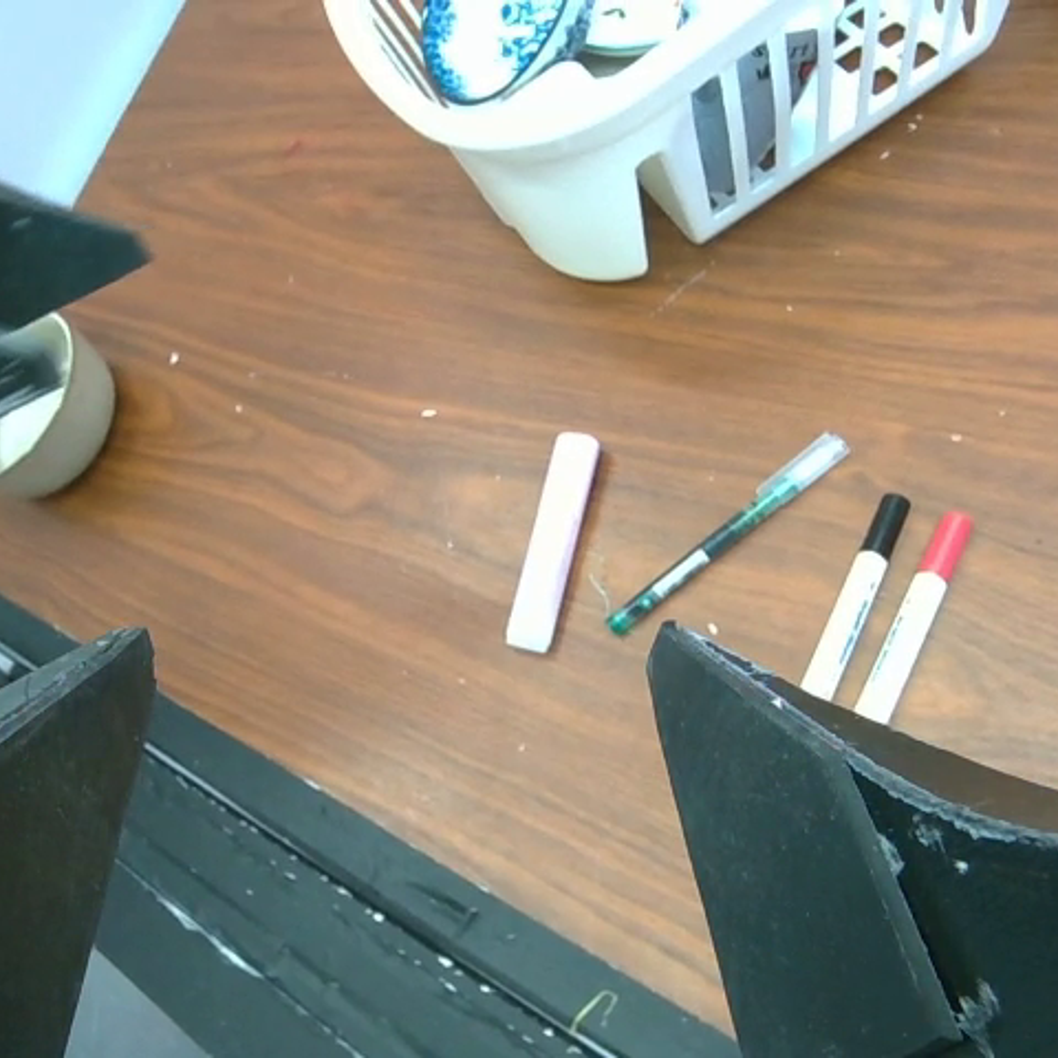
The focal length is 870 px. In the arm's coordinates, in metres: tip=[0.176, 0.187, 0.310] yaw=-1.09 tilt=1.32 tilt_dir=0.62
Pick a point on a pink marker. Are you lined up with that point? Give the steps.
Pink marker: at (909, 629)
Spot straight below the gripper: (698, 812)
Error right in the image ≈ 0.098 m
Error up in the image ≈ 0.069 m
Image right, in the arm's axes = (cos(yaw), sin(yaw)) = (cos(-1.09), sin(-1.09)) = (0.462, -0.887)
Image up, in the arm's axes = (-sin(yaw), cos(yaw)) = (0.887, 0.462)
Move = error right * image right + error up * image up = 0.098 * (0.462, -0.887) + 0.069 * (0.887, 0.462) = (0.106, -0.055) m
Goal = tip + move = (0.176, 0.187) + (0.106, -0.055) = (0.282, 0.132) m
Length of the move = sqrt(0.106^2 + (-0.055)^2) = 0.119 m
Lined up (within 0.02 m)? 0.119 >= 0.02, so no
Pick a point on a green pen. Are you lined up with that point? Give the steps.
Green pen: at (825, 452)
Spot straight below the gripper: (698, 812)
Error right in the image ≈ 0.080 m
Error up in the image ≈ 0.160 m
Image right, in the arm's axes = (cos(yaw), sin(yaw)) = (cos(-1.09), sin(-1.09)) = (0.462, -0.887)
Image up, in the arm's axes = (-sin(yaw), cos(yaw)) = (0.887, 0.462)
Move = error right * image right + error up * image up = 0.080 * (0.462, -0.887) + 0.160 * (0.887, 0.462) = (0.179, 0.003) m
Goal = tip + move = (0.176, 0.187) + (0.179, 0.003) = (0.355, 0.190) m
Length of the move = sqrt(0.179^2 + 0.003^2) = 0.179 m
Lined up (within 0.02 m)? 0.179 >= 0.02, so no
